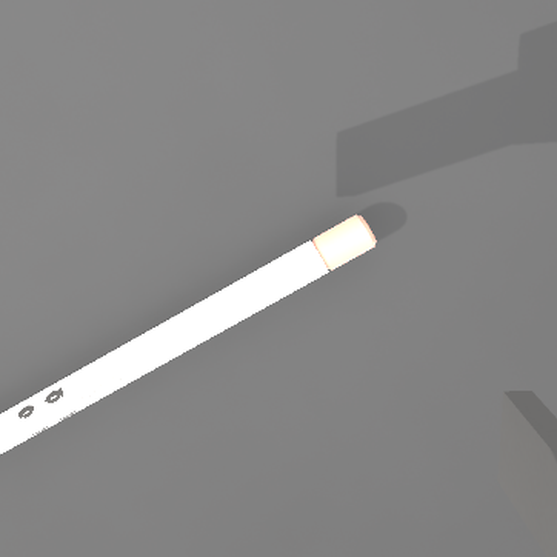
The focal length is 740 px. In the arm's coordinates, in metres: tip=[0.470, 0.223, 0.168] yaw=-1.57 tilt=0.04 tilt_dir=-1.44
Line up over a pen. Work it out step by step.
Pen: pixel (154, 348)
Going straight down, the gripper lands at: (176, 277)
Error right in the image ~ -0.006 m
Error up in the image ~ -0.017 m
Image right, in the arm's axes = (cos(yaw), sin(yaw)) = (cos(-1.57), sin(-1.57)) = (0.001, -1.000)
Image up, in the arm's axes = (-sin(yaw), cos(yaw)) = (1.000, 0.001)
Move = error right * image right + error up * image up = -0.006 * (0.001, -1.000) + (-0.017) * (1.000, 0.001) = (-0.017, 0.006) m
Target = tip + move = (0.470, 0.223) + (-0.017, 0.006) = (0.453, 0.229) m
Distance to move = sqrt((-0.017)**2 + 0.006**2) = 0.018 m
Lined up before the move (within 0.02 m)? 0.018 < 0.02, so yes
